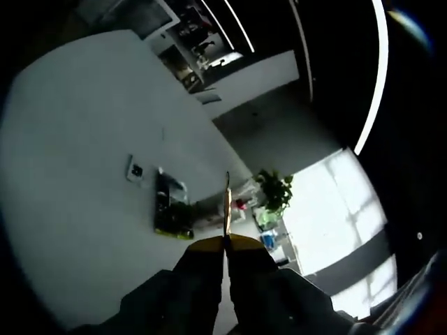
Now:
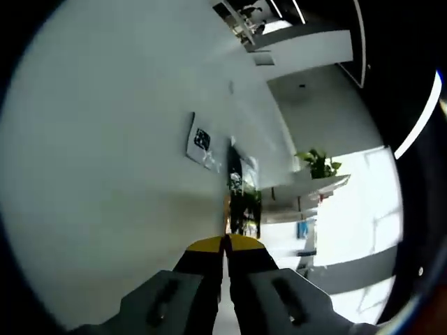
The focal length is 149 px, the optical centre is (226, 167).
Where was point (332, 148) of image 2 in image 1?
[290, 165]
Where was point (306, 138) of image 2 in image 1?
[262, 161]
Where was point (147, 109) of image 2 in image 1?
[106, 155]
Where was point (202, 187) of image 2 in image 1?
[138, 197]
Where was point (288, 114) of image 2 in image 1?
[244, 143]
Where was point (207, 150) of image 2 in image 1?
[140, 176]
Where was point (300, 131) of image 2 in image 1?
[258, 157]
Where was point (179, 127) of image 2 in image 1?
[123, 164]
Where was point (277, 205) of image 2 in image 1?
[201, 212]
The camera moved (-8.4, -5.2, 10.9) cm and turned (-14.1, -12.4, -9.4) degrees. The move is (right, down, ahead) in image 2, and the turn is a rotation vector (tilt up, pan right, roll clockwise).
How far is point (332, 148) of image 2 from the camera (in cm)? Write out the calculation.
Same point in image 1: (290, 165)
Lens distortion: too large to triangulate
Depth ≈ 208.9 cm
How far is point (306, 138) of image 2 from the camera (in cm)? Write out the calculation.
Same point in image 1: (262, 161)
Lens distortion: too large to triangulate
Depth ≈ 239.3 cm
